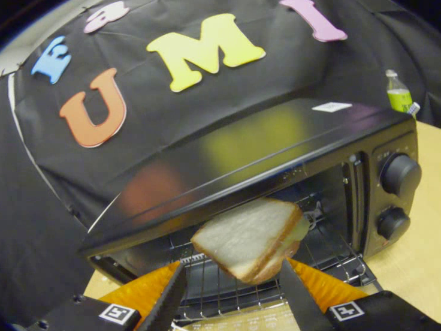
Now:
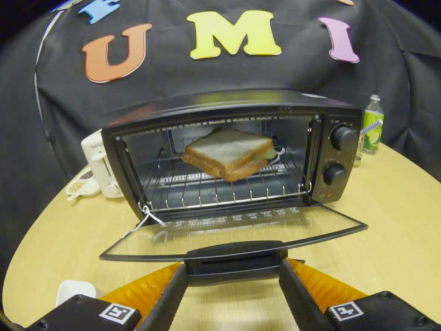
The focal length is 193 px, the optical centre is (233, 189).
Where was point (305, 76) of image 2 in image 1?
[304, 71]
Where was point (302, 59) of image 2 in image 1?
[290, 53]
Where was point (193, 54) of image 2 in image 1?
[174, 88]
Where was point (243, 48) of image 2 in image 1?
[223, 63]
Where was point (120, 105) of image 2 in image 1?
[125, 165]
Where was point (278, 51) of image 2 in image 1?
[261, 52]
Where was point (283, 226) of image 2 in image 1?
hidden
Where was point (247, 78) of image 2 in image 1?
[244, 95]
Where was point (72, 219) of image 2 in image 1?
hidden
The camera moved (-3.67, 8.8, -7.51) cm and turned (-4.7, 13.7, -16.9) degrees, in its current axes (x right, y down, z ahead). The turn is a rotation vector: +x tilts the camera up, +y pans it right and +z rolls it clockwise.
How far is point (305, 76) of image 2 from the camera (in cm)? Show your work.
Same point in image 1: (304, 71)
Lens distortion: too large to triangulate
Estimated depth: about 56.2 cm
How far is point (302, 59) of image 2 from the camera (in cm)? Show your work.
Same point in image 1: (290, 53)
Lens distortion: too large to triangulate
Estimated depth: about 52.4 cm
